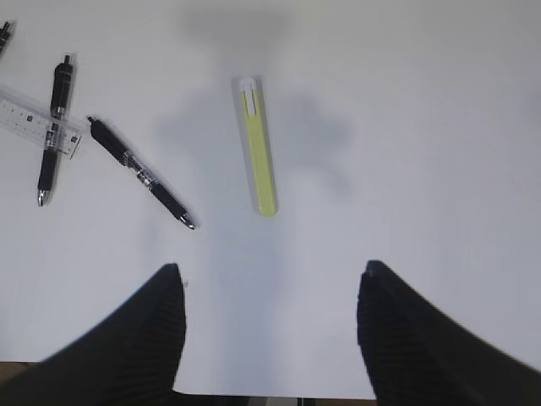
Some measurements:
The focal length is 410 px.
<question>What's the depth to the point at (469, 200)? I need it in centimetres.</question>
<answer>36 centimetres</answer>
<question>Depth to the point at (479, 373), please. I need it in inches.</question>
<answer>3 inches</answer>
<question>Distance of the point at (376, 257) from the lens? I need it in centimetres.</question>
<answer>37 centimetres</answer>
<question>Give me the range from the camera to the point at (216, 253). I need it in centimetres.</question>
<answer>38 centimetres</answer>
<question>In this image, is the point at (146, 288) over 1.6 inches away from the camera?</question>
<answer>yes</answer>
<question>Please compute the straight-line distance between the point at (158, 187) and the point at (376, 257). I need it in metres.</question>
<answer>0.21 metres</answer>
